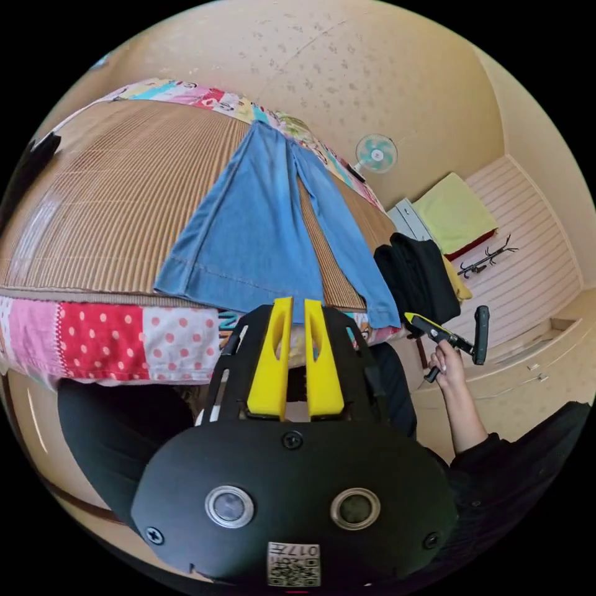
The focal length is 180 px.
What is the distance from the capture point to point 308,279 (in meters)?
0.301

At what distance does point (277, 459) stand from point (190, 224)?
0.842 ft

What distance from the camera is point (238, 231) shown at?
239 mm

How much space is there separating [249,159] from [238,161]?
4.6 cm

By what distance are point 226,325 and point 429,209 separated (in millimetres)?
2442

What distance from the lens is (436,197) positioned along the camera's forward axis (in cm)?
149.2

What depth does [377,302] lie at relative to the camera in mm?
436

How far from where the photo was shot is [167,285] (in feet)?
0.498

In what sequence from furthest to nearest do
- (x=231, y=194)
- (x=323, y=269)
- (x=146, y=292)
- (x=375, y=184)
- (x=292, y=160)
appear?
(x=375, y=184)
(x=292, y=160)
(x=323, y=269)
(x=231, y=194)
(x=146, y=292)

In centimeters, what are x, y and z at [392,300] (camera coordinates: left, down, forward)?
(-28.1, -1.3, 49.5)

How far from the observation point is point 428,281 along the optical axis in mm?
461

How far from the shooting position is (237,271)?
21.7 cm

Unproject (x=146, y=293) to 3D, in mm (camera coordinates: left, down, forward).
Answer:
(155, -11, 137)

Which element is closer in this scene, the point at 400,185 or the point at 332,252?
the point at 332,252

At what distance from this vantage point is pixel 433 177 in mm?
1398

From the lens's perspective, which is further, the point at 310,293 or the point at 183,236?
the point at 310,293

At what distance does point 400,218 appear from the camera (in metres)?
1.782

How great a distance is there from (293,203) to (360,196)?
76.0 cm

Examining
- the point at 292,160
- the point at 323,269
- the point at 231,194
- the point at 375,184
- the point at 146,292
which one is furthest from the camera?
the point at 375,184

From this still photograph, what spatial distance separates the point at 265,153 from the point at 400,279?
57.4cm

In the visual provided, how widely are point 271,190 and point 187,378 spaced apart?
38.2 centimetres

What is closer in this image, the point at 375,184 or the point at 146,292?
the point at 146,292

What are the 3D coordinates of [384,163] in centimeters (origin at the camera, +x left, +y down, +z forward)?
(-67.2, -111.8, 103.3)
